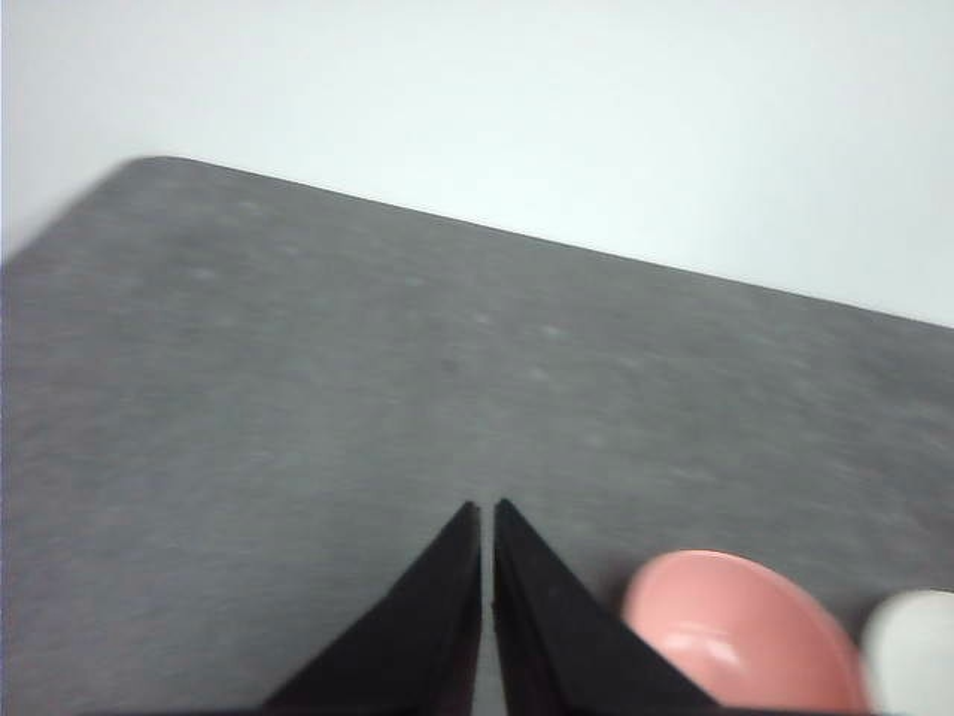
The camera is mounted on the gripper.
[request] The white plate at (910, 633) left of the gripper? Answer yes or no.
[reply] No
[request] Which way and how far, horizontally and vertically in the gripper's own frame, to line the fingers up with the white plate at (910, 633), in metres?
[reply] 0.257 metres right, 0.232 metres down
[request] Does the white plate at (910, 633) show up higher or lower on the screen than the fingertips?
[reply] Lower
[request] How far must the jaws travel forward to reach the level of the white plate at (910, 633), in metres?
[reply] 0.225 metres
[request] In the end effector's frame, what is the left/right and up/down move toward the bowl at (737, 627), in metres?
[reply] 0.138 metres right, 0.203 metres down
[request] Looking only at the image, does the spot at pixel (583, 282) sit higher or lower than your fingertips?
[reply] Higher
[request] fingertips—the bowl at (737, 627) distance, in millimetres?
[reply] 316 millimetres
